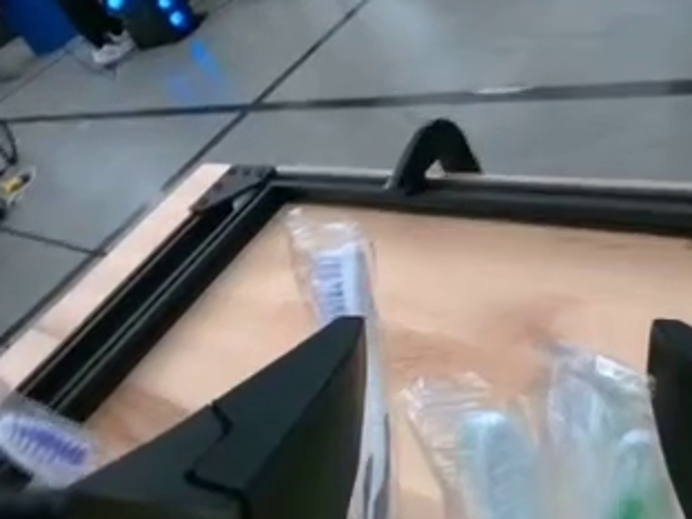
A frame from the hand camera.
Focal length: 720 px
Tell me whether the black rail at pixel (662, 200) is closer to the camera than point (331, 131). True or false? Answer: True.
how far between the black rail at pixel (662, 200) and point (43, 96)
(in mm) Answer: 5460 mm.
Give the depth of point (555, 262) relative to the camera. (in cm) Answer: 41.0 cm.
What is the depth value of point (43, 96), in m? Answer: 5.232 m.
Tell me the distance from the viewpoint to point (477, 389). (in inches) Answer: 14.7 in.
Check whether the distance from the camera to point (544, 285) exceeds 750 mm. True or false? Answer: False.
